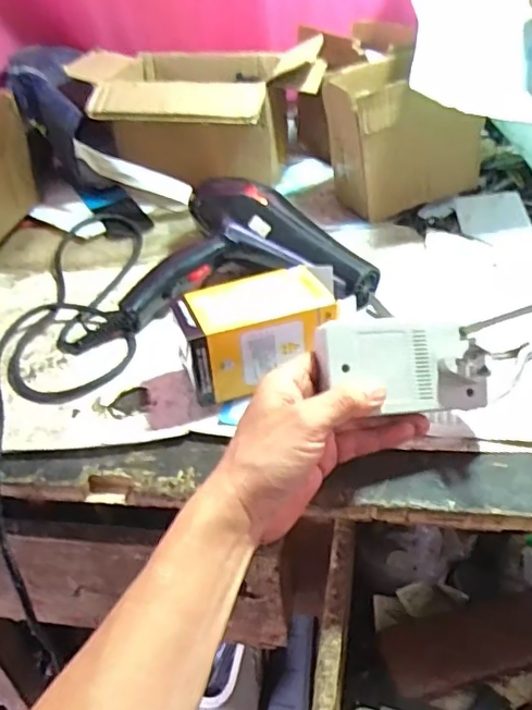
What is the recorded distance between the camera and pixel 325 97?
671 mm

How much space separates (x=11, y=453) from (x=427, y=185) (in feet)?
1.66

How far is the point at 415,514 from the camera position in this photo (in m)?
0.41

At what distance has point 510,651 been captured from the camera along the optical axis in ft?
1.56

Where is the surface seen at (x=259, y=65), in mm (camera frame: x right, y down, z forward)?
(-9, -383, 795)

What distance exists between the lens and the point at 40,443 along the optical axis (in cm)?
48.4

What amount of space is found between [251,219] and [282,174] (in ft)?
0.82

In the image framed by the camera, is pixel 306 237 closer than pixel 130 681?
No

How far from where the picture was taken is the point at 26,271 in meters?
0.70

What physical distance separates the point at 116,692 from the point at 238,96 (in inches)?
24.30

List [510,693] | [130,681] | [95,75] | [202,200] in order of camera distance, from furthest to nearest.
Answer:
1. [95,75]
2. [202,200]
3. [510,693]
4. [130,681]

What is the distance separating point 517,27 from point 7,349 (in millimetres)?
769

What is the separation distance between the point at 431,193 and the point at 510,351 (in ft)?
0.85

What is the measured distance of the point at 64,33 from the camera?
867 millimetres

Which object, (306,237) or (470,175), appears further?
(470,175)

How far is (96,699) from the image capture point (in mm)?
282

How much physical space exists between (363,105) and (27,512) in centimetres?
50.8

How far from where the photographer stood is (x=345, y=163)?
2.274ft

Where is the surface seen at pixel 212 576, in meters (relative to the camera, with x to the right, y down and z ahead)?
(-0.029, 0.119, 0.337)

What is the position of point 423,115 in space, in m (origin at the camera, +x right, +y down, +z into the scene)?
(0.164, -0.248, 0.628)

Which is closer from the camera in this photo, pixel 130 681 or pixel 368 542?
pixel 130 681

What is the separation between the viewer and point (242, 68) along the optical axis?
2.619 ft

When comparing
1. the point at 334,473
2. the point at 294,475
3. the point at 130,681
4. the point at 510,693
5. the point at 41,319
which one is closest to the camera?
the point at 130,681
